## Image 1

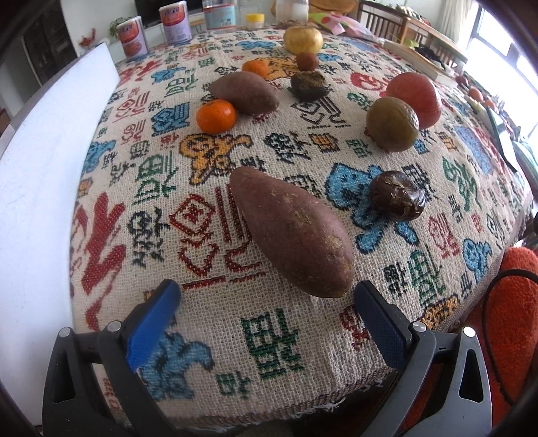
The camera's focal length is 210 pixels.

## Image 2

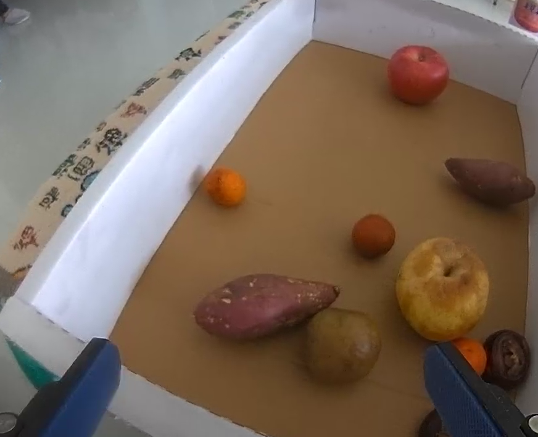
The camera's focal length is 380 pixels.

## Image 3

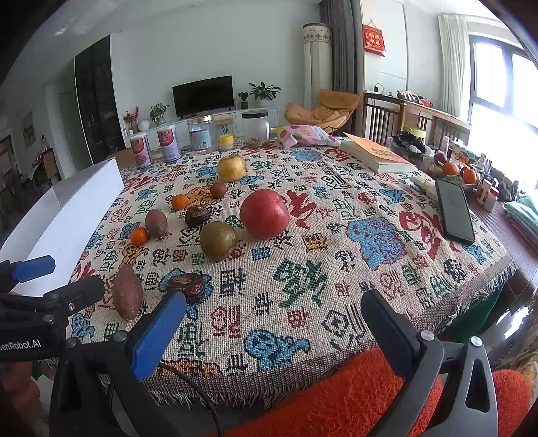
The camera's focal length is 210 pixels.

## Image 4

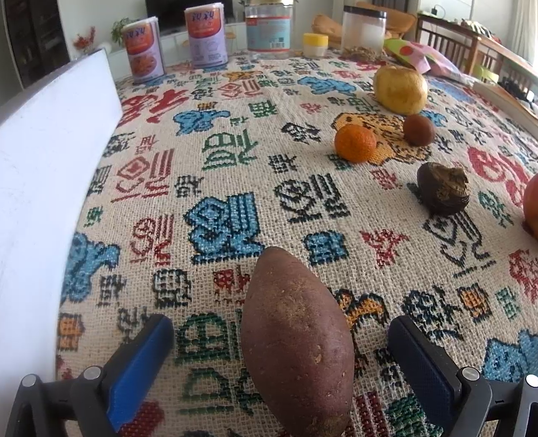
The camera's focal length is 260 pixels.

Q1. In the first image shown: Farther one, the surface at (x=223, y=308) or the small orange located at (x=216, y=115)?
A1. The small orange located at (x=216, y=115) is deeper.

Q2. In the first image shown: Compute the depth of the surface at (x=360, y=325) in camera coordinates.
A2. Depth: 3.9 inches.

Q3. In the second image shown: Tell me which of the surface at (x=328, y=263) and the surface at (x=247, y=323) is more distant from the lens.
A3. The surface at (x=328, y=263) sits farther back.

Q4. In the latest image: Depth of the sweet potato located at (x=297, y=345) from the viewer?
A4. Close to 2.9 inches.

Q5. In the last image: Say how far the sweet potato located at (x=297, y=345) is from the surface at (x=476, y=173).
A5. Straight line: 9.1 inches.

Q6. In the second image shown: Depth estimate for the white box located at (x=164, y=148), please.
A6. It's roughly 9.8 inches from the lens.

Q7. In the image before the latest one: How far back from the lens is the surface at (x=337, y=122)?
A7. The depth is 68.5 inches.

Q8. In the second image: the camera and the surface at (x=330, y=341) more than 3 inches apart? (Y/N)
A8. Y

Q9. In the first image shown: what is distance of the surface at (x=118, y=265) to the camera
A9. Somewhere near 4.5 inches.

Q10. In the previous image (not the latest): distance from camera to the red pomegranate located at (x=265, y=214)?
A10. Looks like 10.0 inches.

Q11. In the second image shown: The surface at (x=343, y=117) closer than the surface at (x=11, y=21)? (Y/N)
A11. Y

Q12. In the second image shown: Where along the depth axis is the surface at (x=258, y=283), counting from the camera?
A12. About 9.1 inches.

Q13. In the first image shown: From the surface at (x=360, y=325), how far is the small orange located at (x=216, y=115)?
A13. It's about 7.0 inches.

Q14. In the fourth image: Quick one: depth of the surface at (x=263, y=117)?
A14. Roughly 9.5 inches.

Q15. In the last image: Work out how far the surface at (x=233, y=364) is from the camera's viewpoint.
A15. It's 3.9 inches away.

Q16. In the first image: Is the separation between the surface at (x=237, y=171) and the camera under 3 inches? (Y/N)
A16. N

